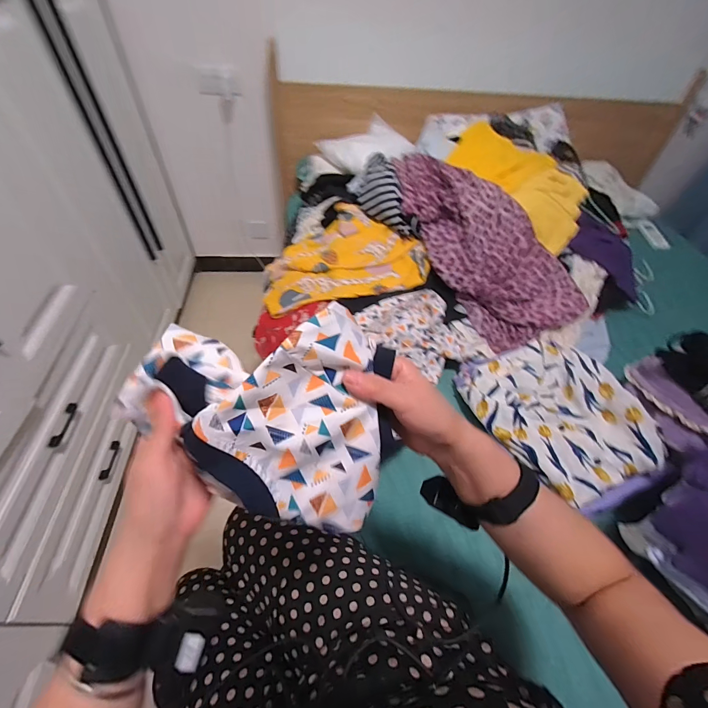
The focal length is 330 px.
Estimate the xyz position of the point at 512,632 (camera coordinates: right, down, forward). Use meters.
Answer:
(0.232, 0.408, 0.485)

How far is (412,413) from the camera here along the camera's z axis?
272 mm

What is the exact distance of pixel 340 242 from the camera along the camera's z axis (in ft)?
2.925

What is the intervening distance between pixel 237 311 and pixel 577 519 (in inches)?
63.65

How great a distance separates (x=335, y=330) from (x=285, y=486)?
13.2 cm

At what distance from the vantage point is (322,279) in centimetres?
88.0

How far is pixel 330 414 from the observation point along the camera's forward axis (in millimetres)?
269

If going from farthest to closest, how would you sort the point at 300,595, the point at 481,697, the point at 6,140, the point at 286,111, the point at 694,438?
1. the point at 286,111
2. the point at 6,140
3. the point at 694,438
4. the point at 300,595
5. the point at 481,697

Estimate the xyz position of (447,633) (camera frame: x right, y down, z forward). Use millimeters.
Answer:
(115, 344, 408)

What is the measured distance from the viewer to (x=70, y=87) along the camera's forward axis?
0.862 metres

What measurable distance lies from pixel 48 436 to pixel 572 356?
115.9 centimetres

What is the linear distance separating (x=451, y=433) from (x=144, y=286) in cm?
130.7

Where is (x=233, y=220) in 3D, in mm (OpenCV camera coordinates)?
(-560, -623, 1539)

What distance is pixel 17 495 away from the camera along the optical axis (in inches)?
26.53

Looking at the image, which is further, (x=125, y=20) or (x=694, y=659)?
(x=125, y=20)

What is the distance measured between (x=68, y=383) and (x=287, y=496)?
0.861 metres

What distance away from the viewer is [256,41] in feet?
4.693

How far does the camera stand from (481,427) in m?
0.658

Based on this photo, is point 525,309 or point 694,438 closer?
point 694,438

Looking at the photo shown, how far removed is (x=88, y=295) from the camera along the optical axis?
2.964 feet

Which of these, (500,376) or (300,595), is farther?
(500,376)

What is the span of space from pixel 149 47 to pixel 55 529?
5.670ft

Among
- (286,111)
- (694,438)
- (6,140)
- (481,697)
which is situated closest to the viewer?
(481,697)
